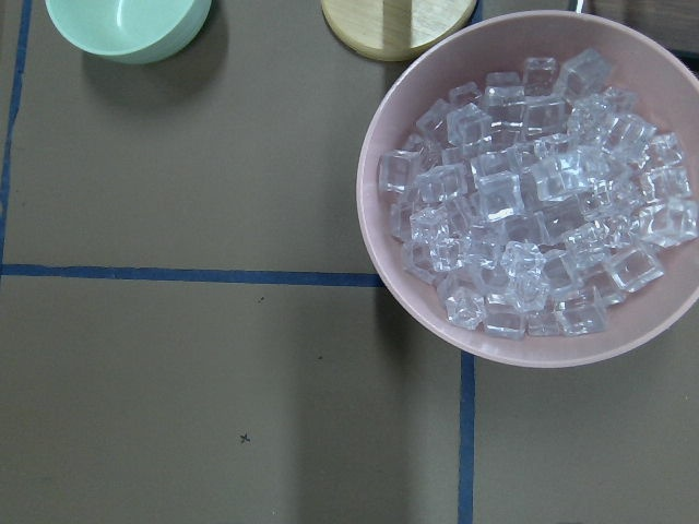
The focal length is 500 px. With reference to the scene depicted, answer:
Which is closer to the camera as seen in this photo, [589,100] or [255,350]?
[589,100]

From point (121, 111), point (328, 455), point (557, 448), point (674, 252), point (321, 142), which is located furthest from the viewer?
point (121, 111)

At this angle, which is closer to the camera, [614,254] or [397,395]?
[614,254]

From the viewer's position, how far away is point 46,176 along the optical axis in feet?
1.447

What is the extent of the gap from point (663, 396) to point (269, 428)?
28.2cm

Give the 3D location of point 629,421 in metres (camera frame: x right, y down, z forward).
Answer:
(0.192, 0.111, 0.347)

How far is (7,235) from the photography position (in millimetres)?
441

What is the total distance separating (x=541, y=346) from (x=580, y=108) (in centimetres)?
14.8

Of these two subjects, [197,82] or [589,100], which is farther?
[197,82]

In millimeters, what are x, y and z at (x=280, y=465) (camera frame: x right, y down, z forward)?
(-54, 155, 382)

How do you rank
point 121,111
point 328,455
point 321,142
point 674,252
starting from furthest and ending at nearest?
1. point 121,111
2. point 321,142
3. point 328,455
4. point 674,252

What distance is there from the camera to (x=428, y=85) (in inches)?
12.50

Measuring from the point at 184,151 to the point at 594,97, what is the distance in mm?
310

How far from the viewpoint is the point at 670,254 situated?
0.983 feet

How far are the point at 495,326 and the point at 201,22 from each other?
0.327 metres

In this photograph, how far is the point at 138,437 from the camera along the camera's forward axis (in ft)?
1.321

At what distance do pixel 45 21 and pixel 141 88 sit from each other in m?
0.124

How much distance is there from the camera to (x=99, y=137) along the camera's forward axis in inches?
17.19

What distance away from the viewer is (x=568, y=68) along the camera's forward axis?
1.013 feet

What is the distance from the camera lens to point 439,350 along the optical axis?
0.372 metres

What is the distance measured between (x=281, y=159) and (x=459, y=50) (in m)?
0.165

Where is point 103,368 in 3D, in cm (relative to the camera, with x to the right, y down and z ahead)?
(-20.3, 8.9, 41.4)

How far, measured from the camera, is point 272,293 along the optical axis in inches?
15.64
